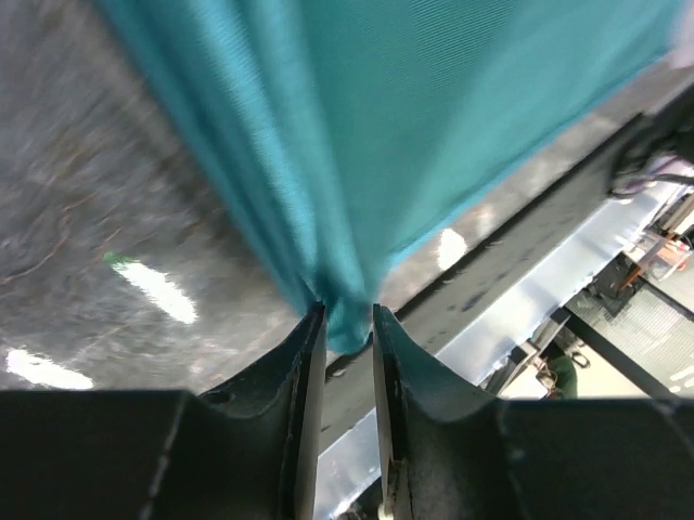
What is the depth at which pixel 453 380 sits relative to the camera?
0.279ft

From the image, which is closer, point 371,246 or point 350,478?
point 371,246

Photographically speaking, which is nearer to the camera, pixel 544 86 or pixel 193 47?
pixel 193 47

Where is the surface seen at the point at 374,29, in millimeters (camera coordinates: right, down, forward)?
(5, -58, 105)

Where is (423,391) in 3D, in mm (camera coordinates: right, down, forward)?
(13, 24, 78)

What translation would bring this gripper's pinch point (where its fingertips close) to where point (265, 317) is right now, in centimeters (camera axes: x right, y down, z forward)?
(-3.1, 0.2, 0.8)

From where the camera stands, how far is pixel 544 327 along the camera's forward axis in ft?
2.659

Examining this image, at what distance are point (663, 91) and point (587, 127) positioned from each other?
0.111 m

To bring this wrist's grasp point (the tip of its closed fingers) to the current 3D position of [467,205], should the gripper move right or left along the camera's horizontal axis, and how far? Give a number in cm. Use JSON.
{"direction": "right", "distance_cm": 5.9}

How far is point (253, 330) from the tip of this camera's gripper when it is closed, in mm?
37

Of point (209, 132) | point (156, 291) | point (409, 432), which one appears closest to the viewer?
point (409, 432)

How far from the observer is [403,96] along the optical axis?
0.131 m

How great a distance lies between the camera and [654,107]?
0.318 meters

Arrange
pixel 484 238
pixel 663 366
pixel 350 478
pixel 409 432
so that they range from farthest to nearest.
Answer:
pixel 663 366 → pixel 350 478 → pixel 484 238 → pixel 409 432

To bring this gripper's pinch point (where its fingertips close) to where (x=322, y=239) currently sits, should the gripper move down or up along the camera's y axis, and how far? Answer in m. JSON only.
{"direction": "up", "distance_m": 0.026}

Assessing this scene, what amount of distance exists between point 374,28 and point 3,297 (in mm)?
103

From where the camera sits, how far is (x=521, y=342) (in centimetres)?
77.4

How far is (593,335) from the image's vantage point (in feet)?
11.947

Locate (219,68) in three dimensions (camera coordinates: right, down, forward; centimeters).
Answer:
(-2.7, -3.9, 8.5)

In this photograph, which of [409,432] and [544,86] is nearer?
[409,432]

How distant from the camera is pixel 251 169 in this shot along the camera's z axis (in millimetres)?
108

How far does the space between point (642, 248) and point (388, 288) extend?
2.945 ft

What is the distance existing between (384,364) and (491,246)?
0.196 meters

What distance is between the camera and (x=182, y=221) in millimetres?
103

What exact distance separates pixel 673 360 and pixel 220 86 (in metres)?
4.574

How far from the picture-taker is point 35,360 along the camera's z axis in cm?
10.2
